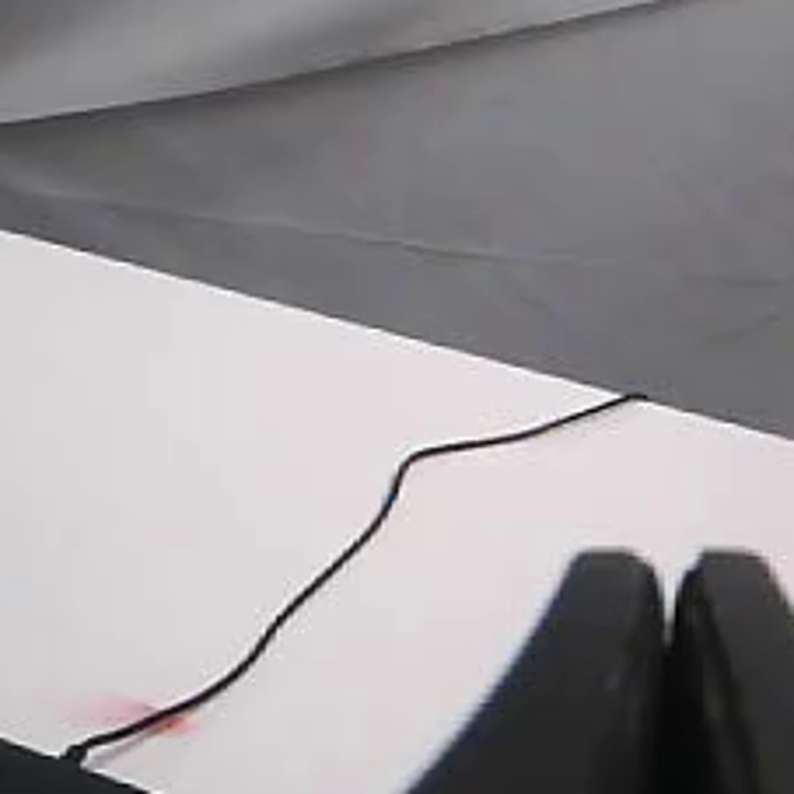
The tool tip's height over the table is 8.8 inches.
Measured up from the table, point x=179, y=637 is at 0.0 inches.
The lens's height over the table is 11.7 inches.
